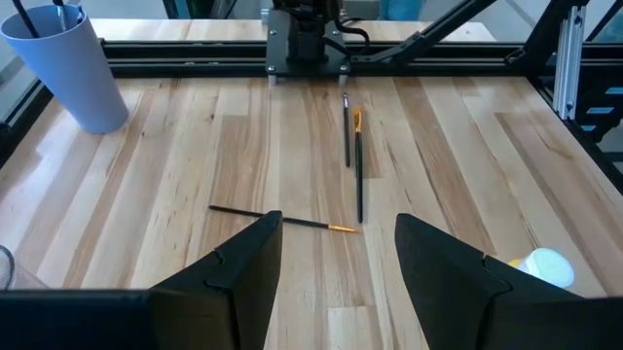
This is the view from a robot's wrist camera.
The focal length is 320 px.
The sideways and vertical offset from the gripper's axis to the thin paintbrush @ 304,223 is 2.1 centimeters to the left and 10.1 centimeters down.
